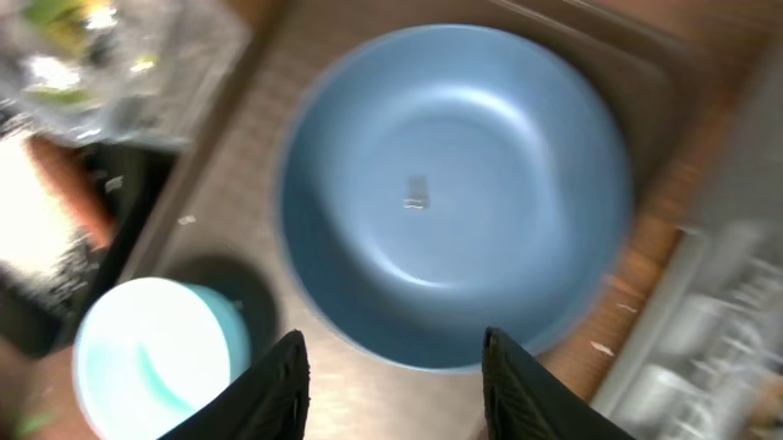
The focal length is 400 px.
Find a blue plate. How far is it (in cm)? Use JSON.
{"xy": [453, 183], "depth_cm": 27.2}
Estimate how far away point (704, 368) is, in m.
0.228
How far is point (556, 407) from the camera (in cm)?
6.0
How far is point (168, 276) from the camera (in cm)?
32.2
